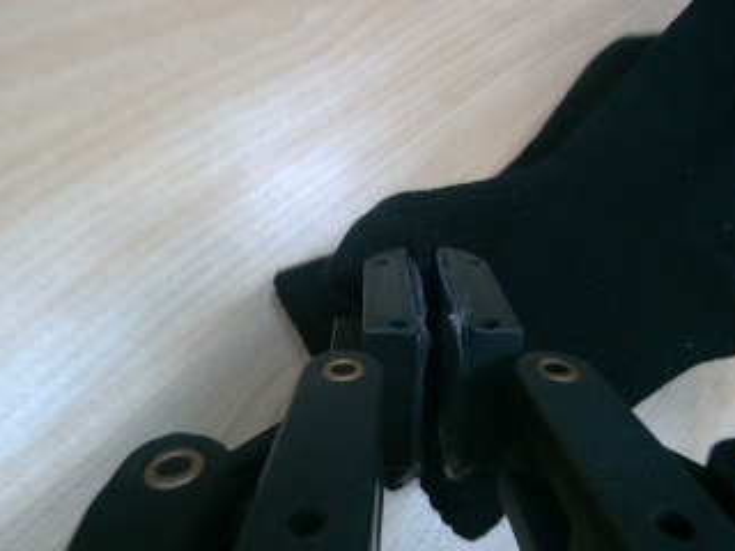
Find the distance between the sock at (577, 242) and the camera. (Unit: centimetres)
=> The depth is 18.2cm.
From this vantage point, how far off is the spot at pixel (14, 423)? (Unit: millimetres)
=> I'd estimate 127mm.
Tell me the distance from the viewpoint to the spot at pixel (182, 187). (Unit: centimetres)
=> Roughly 16.9cm from the viewpoint.
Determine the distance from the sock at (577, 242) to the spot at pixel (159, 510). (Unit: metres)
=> Roughly 0.167m.
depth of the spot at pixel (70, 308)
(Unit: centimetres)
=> Close to 14.3cm.
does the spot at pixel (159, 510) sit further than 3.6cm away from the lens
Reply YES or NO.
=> YES
